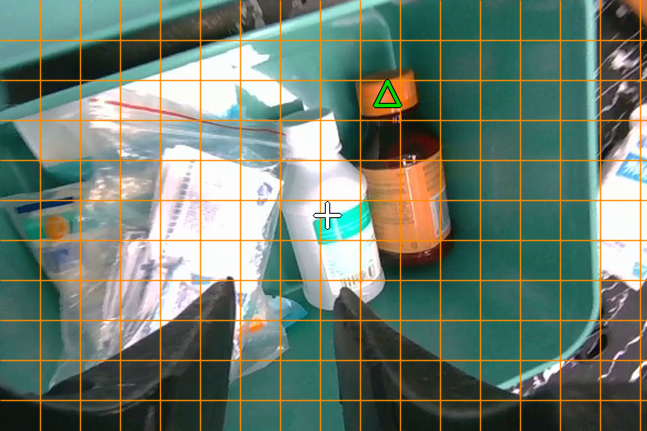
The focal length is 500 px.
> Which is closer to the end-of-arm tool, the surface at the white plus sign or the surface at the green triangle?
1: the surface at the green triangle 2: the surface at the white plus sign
2: the surface at the white plus sign
